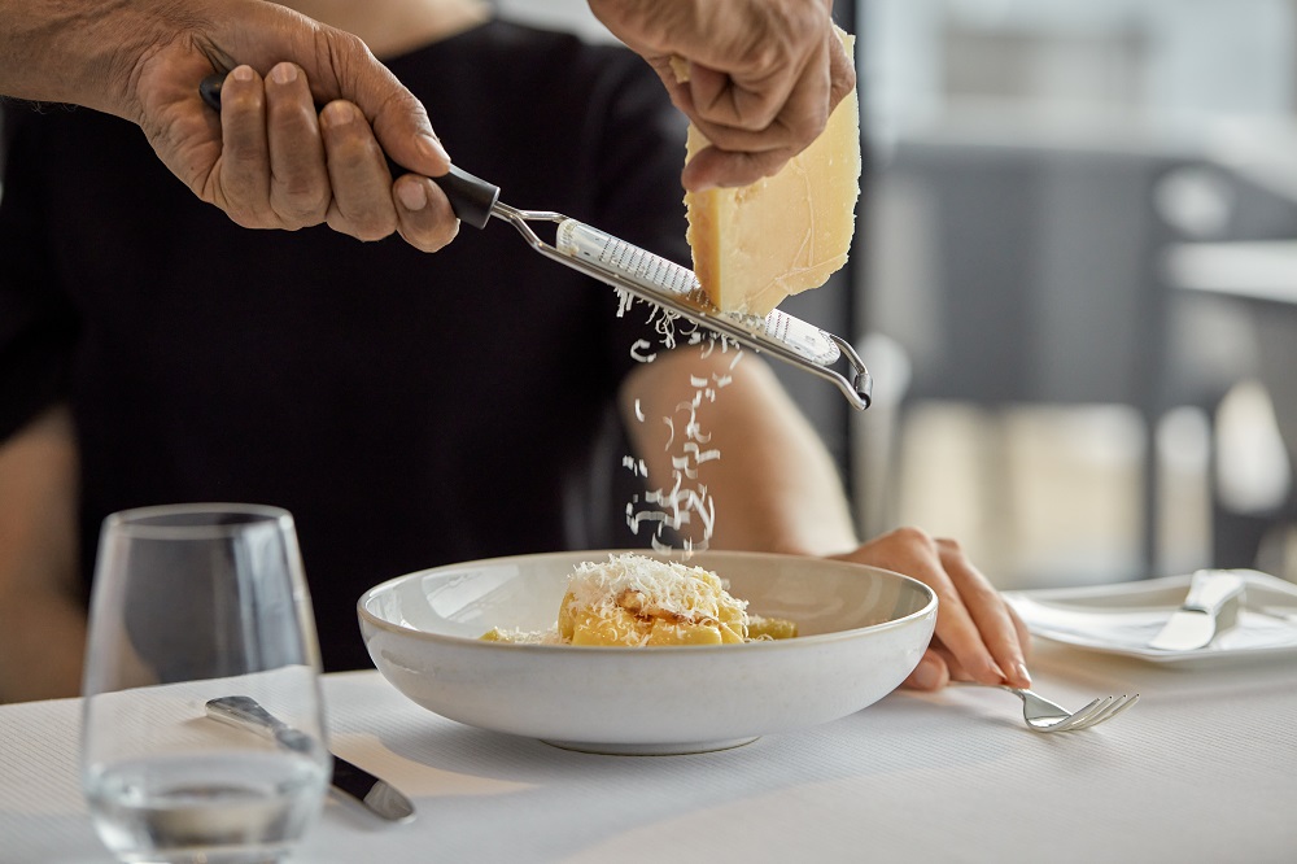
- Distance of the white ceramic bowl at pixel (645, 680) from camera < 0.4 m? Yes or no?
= No
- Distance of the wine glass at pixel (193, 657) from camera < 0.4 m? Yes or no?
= No
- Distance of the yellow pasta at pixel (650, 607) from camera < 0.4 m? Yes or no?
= No
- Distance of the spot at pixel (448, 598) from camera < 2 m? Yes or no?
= Yes
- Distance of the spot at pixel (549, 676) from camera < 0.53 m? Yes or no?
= No
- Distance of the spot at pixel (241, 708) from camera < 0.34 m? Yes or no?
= No
